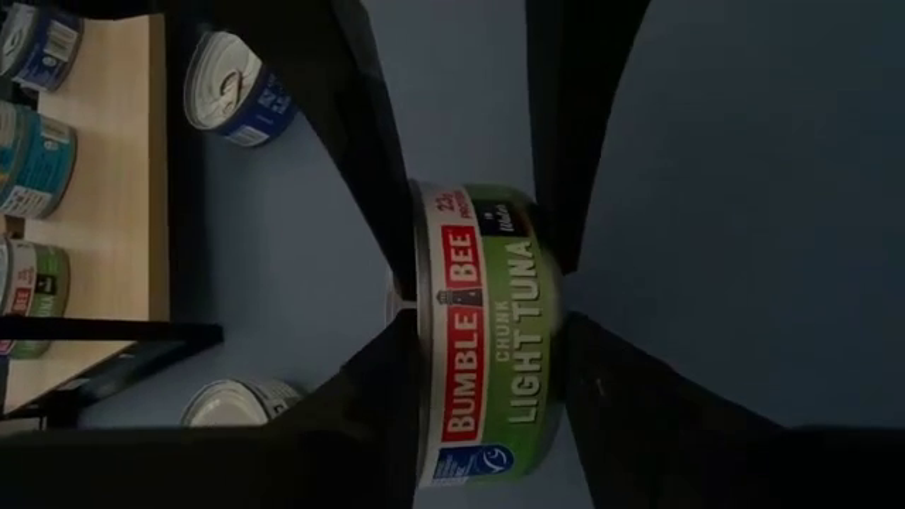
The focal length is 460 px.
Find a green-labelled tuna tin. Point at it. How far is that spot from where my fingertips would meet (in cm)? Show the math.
Where the fingertips would meet: at (497, 339), depth ≈ 11.0 cm
Green-labelled tuna tin: at (488, 270), depth ≈ 9.7 cm
Forward = object depth − fingertip depth = 9.7 − 11.0 = -1.3 cm
Right of the fingertips ≈ -0.3 cm
Down from the fingertips ≈ -1.7 cm
Straight-line distance = √(forward² + right² + down²) = √((-1.3)² + (-0.3)² + (-1.7)²) = 2.2 cm
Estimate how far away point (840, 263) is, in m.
0.134
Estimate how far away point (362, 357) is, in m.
0.080
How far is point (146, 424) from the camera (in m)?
0.314
